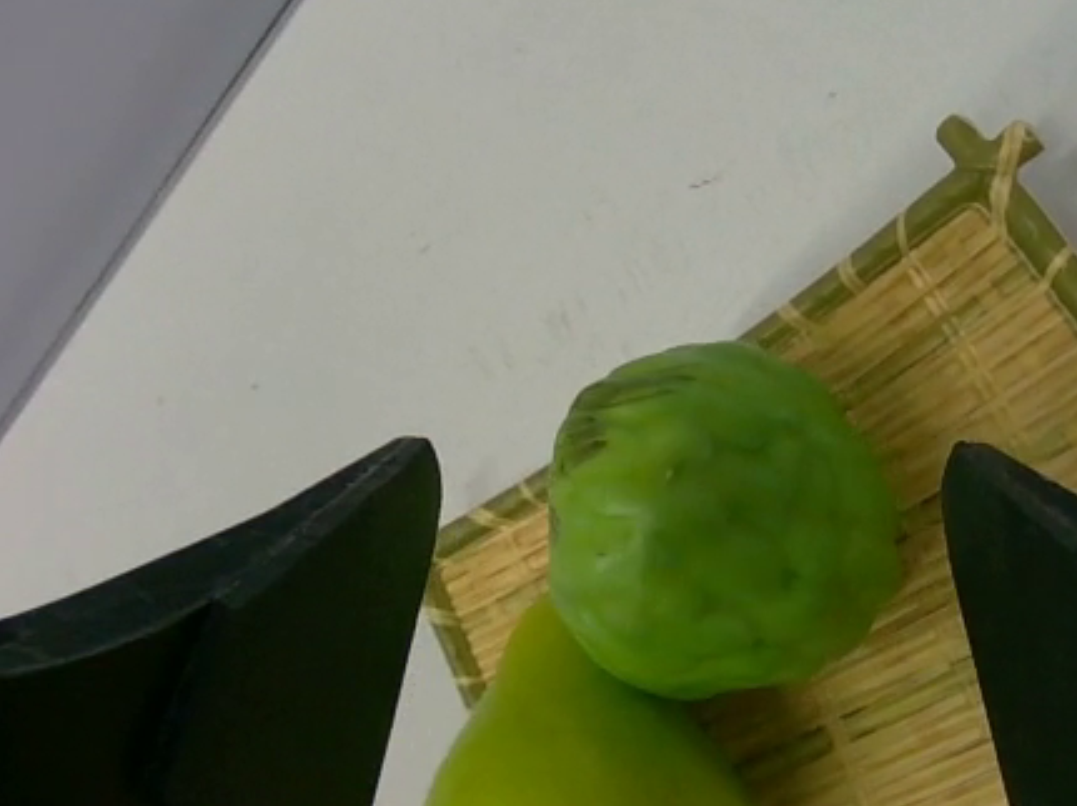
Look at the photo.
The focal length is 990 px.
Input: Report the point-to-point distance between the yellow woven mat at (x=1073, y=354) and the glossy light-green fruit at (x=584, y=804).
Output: Just about 13.4 cm.
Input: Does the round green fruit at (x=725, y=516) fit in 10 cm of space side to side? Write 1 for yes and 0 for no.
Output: 1
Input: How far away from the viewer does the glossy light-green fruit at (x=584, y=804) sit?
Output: About 18.8 cm.
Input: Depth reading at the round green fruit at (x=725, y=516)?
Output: Around 18.4 cm.
